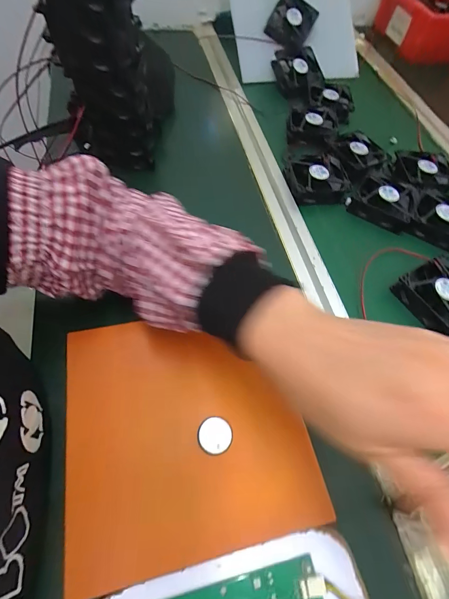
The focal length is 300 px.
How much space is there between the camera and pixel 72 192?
23.1cm

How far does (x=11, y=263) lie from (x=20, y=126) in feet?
0.933

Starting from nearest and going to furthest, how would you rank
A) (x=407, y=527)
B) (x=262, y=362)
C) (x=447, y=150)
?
(x=262, y=362) → (x=407, y=527) → (x=447, y=150)

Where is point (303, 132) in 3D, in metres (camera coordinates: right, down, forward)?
(0.130, -0.276, 0.502)

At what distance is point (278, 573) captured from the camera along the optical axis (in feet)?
0.730

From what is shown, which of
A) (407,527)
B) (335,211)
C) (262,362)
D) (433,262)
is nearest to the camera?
(262,362)

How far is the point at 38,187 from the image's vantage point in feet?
0.731

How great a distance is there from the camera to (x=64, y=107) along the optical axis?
0.389 metres

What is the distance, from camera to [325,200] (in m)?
0.439

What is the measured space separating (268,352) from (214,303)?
57 millimetres

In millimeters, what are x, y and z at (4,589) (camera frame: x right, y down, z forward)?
(-137, 180, 189)

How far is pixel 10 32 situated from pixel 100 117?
0.353 feet

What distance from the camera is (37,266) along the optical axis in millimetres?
229

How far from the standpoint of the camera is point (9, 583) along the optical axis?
0.634 feet

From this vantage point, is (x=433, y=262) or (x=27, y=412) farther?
(x=433, y=262)

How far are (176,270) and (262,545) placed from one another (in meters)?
0.217

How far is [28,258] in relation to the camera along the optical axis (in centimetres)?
22.1

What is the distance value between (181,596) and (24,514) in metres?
0.125

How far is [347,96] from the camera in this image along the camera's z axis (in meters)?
0.552

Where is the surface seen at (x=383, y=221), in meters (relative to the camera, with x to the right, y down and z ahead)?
(0.221, -0.108, 0.423)

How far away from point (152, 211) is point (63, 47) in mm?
235

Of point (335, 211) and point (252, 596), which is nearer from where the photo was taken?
point (252, 596)

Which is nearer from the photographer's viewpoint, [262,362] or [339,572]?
[262,362]
